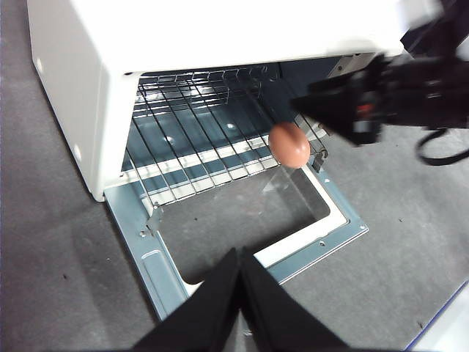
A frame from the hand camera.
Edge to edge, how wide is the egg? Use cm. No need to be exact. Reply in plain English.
The span of the egg from edge to edge is 5 centimeters.
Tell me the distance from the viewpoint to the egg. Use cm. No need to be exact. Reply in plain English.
The depth of the egg is 39 centimeters.
